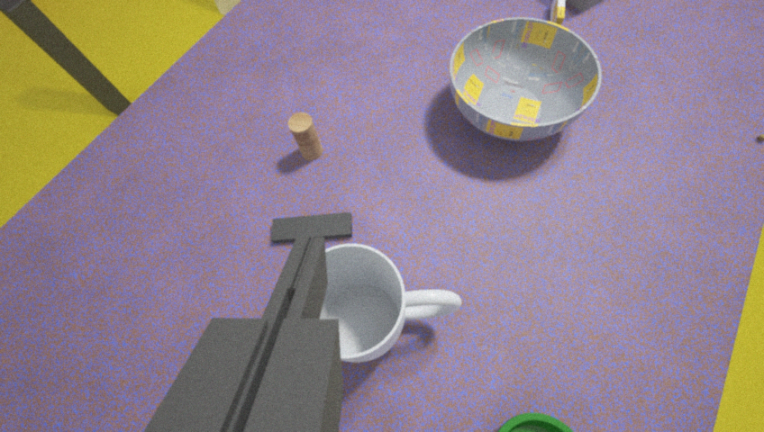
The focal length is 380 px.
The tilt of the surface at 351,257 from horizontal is 89 deg.
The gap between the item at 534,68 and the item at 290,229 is 0.134m.
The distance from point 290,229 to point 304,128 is 0.091m.
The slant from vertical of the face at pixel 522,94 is 90 deg.
